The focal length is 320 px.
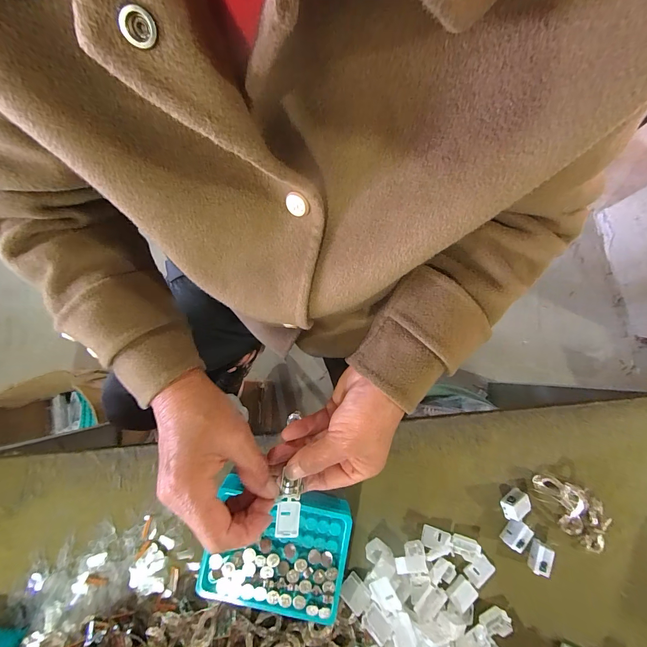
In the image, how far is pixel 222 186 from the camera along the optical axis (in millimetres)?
188

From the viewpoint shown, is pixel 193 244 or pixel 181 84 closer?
pixel 181 84

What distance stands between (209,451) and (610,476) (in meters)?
0.394

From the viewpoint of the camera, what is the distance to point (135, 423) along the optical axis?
47.7 centimetres

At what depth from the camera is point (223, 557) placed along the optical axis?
293mm

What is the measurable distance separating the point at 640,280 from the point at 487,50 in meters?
1.185

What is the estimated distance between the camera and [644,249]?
91.4cm

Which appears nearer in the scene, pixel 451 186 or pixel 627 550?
pixel 451 186

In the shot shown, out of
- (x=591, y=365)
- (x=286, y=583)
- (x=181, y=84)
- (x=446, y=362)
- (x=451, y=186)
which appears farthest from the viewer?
(x=591, y=365)

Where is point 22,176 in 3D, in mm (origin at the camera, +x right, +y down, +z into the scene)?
(-203, -99, 214)

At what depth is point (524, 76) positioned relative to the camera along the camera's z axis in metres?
0.136

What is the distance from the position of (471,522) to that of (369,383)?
209 millimetres

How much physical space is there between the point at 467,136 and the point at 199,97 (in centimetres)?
12.2

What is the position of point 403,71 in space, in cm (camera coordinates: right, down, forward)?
(3.7, -11.6, 14.6)

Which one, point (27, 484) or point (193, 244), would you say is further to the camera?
point (27, 484)

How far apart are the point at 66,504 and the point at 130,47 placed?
41.4cm

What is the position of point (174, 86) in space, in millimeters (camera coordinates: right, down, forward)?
(-54, -86, 116)

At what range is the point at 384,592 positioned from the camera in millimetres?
291

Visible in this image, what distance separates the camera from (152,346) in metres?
0.247

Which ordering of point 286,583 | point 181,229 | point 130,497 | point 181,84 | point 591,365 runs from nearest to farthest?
point 181,84 < point 181,229 < point 286,583 < point 130,497 < point 591,365

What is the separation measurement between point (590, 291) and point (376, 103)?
126.9 centimetres

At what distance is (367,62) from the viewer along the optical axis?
141 mm

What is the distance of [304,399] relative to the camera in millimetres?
1014
